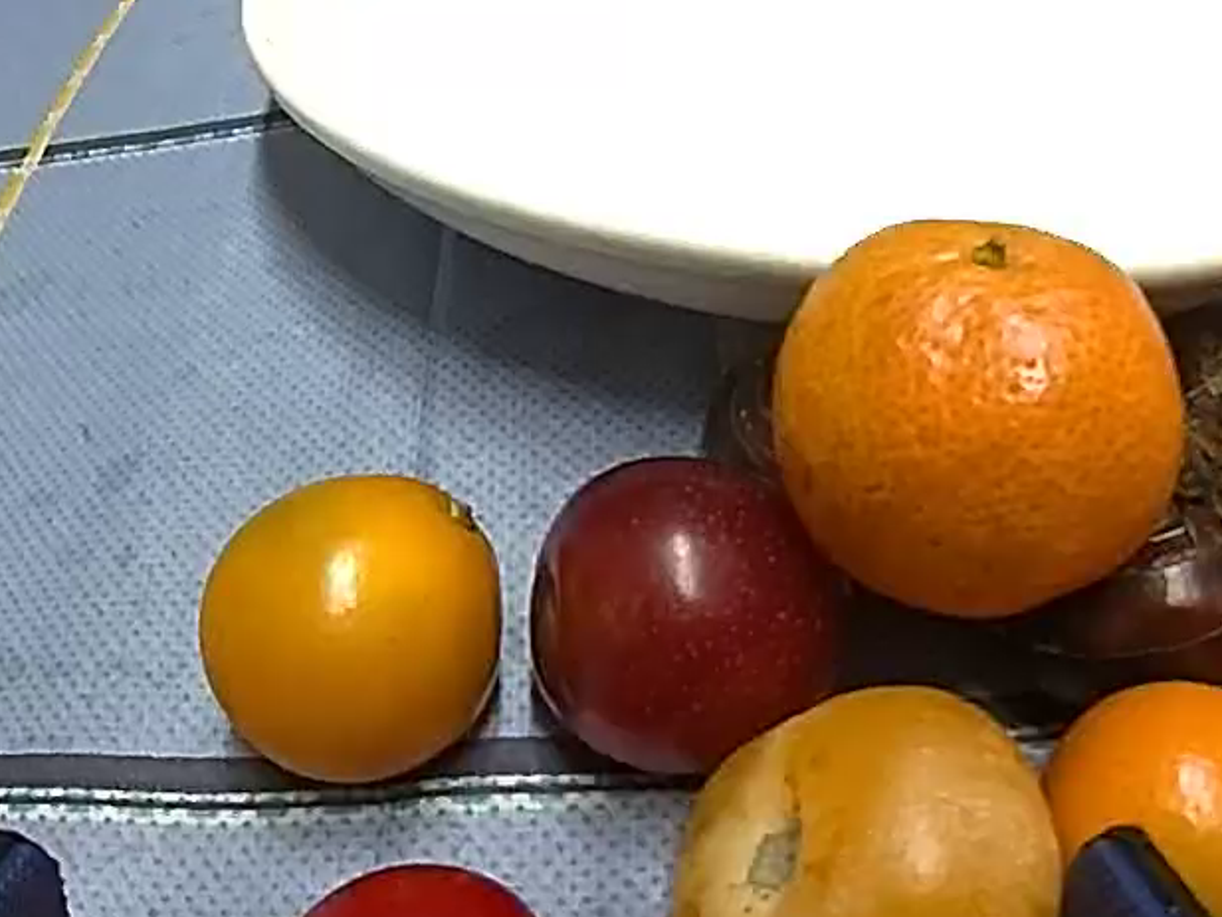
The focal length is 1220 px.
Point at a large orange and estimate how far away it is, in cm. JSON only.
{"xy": [979, 405], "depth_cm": 11.4}
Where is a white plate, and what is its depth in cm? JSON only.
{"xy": [660, 38], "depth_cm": 26.8}
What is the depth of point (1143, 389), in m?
0.115
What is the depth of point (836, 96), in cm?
24.8
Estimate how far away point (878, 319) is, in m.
0.121
